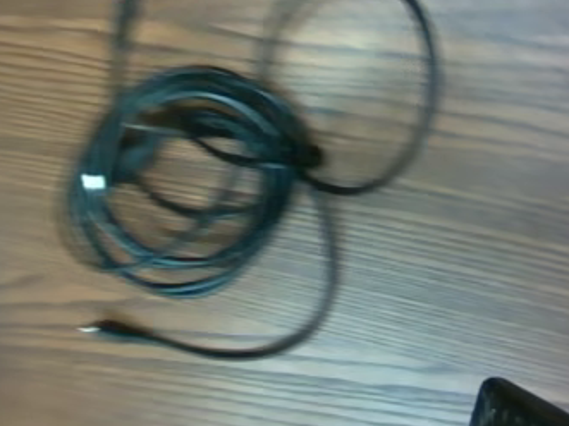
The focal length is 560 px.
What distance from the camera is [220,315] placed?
0.327 meters

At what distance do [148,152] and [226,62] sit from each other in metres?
0.068

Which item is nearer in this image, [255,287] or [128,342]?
[255,287]

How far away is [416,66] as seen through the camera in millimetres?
267

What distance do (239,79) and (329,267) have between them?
0.356 feet

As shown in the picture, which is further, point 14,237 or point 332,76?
point 14,237

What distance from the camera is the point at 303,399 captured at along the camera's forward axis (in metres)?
0.327

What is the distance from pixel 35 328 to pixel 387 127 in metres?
0.267

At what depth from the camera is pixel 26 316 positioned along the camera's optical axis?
0.365 meters

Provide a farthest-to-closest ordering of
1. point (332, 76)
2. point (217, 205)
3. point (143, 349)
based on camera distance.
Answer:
point (143, 349) > point (217, 205) > point (332, 76)

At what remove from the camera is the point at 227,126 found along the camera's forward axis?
0.292 m

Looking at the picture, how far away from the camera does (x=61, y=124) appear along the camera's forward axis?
1.053 ft

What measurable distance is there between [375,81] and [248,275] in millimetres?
124

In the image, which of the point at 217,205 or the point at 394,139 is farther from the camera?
the point at 217,205

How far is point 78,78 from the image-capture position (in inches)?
12.20

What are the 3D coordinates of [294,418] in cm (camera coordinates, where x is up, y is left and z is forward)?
(-11.9, -0.5, 33.1)

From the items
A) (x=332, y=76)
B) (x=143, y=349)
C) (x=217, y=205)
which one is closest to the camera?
(x=332, y=76)

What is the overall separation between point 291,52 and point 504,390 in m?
0.216

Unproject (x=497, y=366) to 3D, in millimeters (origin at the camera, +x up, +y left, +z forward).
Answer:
(-76, -104, 294)

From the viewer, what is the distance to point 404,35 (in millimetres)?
264

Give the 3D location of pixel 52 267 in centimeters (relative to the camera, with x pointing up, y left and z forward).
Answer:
(-3.6, 15.2, 34.9)

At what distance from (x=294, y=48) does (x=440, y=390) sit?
0.191 m

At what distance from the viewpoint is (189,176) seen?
0.309 m
